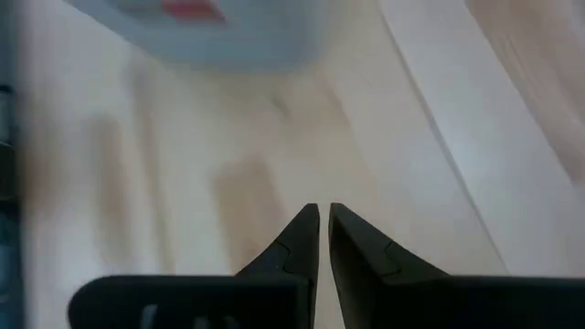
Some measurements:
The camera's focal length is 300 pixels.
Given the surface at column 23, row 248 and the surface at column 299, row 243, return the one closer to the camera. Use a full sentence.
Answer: For the surface at column 23, row 248 versus the surface at column 299, row 243, closer to the camera is the surface at column 299, row 243.
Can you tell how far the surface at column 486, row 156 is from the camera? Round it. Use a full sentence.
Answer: The surface at column 486, row 156 has a depth from the camera of 15 centimeters.
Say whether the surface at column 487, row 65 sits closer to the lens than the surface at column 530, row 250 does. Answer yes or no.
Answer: No.
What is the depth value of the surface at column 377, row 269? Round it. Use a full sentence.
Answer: Looking through the camera, the surface at column 377, row 269 is about 6 centimeters away.
